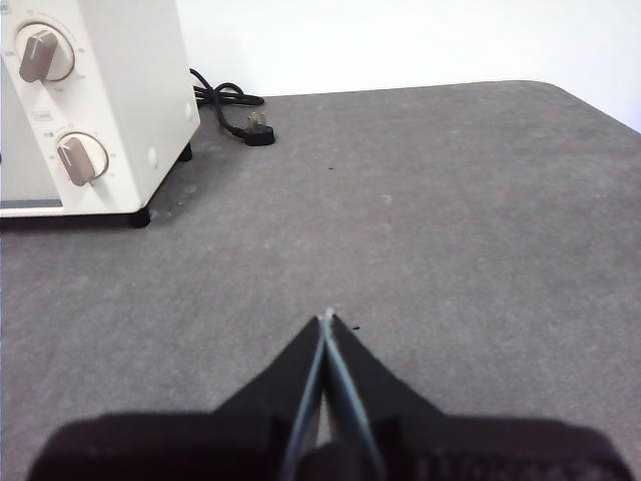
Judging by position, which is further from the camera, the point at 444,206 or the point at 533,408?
the point at 444,206

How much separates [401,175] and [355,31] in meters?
0.328

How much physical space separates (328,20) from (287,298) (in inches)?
20.14

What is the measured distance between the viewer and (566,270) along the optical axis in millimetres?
336

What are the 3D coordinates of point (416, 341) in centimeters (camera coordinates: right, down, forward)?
(5.5, 6.4, 28.3)

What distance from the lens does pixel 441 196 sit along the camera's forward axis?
43.2 centimetres

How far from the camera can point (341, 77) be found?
0.725 metres

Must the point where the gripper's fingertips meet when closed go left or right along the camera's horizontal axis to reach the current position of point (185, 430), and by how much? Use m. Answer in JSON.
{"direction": "left", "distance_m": 0.017}

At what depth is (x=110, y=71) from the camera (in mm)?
323

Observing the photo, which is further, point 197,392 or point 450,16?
point 450,16

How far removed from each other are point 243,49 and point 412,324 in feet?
1.831

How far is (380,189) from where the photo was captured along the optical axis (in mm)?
451

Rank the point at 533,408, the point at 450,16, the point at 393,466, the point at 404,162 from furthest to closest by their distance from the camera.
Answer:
the point at 450,16
the point at 404,162
the point at 533,408
the point at 393,466

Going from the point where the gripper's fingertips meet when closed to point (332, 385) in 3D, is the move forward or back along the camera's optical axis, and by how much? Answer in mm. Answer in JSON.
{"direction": "back", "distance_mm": 24}

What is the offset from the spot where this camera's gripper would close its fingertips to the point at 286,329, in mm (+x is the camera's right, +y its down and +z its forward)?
(-27, 33, 161)

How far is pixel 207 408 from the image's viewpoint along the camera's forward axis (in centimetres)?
24.8

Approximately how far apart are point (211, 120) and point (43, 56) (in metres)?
0.347

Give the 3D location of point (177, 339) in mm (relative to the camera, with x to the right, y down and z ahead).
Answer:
(-97, 64, 291)

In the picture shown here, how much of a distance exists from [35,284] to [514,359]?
0.340m

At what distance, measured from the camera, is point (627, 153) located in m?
0.497

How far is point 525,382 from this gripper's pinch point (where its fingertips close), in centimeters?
17.4

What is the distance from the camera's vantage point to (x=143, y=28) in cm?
38.0

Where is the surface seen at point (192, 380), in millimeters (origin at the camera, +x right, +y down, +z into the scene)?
(-79, 82, 264)

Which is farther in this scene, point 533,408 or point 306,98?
point 306,98

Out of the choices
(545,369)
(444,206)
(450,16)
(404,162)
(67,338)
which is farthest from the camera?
(450,16)

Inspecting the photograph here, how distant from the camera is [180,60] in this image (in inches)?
18.59

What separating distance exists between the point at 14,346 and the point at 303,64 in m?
0.567
